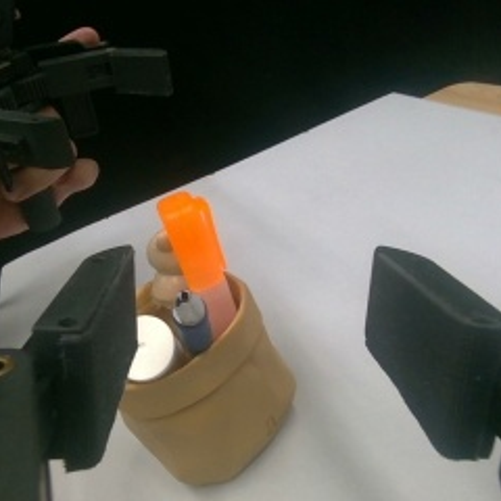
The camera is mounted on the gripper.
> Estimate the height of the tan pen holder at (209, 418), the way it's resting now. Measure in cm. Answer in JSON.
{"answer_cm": 7.2}
